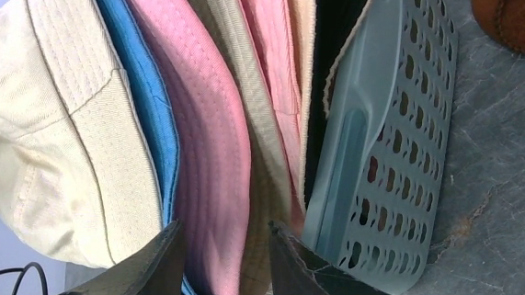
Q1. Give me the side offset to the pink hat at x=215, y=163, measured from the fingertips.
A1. Left by 0.4 cm

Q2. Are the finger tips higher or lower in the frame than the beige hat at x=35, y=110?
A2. Lower

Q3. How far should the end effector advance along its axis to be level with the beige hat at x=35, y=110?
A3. Approximately 6.2 cm

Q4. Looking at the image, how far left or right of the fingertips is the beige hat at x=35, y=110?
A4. Left by 9.5 cm

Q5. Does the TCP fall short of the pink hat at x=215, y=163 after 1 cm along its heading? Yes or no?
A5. Yes

